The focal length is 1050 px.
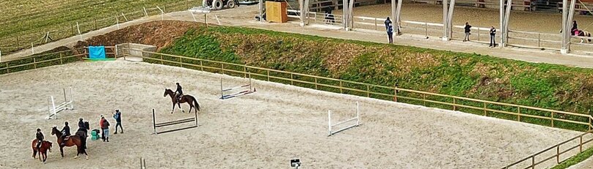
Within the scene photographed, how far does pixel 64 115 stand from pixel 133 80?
5.99 metres

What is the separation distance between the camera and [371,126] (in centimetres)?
3682

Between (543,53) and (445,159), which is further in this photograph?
(543,53)

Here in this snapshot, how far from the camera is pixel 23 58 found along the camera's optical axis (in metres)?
50.8

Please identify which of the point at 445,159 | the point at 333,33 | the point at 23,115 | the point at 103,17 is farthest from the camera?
the point at 103,17

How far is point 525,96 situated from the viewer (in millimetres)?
37544

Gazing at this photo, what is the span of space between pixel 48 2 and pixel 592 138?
3933cm

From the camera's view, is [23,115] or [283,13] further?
[283,13]

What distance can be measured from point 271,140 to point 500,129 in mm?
7806

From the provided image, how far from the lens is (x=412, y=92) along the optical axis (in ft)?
131

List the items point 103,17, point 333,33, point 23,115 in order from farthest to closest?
point 103,17
point 333,33
point 23,115

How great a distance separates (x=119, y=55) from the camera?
50996 millimetres

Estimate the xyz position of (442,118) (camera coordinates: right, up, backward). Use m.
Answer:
(5.25, -1.21, -37.54)

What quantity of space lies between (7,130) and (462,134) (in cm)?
1644

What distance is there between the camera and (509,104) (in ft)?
122

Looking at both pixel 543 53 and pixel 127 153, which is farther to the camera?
pixel 543 53

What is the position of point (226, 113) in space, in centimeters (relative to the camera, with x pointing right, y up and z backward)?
(-262, -108, -3989)

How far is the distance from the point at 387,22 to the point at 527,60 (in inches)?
280

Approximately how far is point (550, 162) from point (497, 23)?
58.5ft

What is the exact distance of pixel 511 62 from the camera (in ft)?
131

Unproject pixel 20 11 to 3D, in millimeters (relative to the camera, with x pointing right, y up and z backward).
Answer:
(-15737, 4196, -61691)

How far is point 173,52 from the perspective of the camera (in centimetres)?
5001

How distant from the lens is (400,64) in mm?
42575
